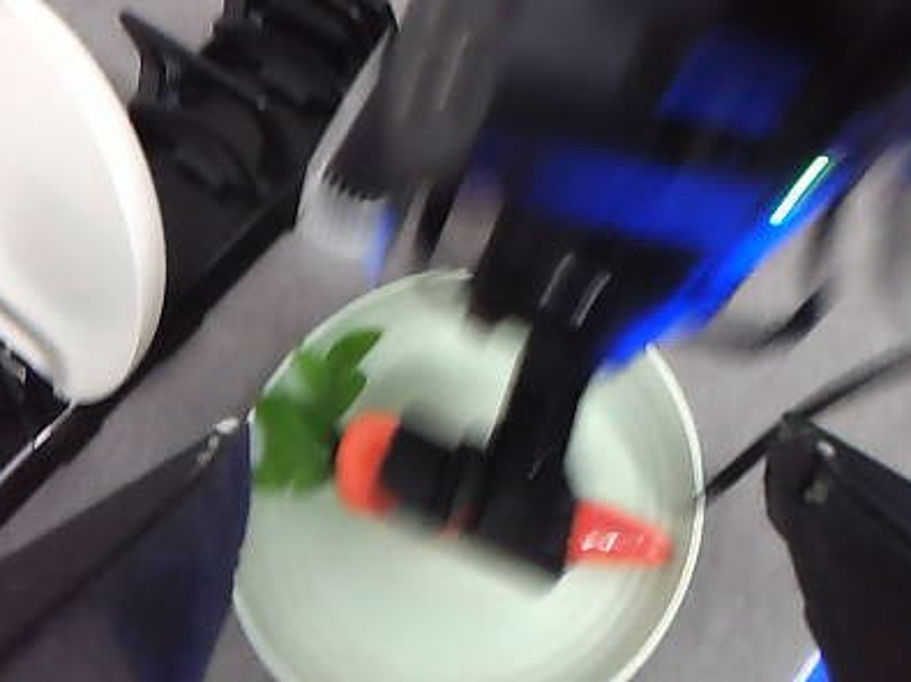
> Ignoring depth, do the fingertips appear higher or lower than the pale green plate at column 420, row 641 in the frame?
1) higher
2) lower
1) higher
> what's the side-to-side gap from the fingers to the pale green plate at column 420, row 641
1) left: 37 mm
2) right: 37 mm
1) left: 37 mm
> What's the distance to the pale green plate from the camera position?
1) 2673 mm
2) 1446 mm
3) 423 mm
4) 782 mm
3) 423 mm
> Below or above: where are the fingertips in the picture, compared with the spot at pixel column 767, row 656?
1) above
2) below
1) above
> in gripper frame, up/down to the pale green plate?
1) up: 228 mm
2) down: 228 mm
2) down: 228 mm
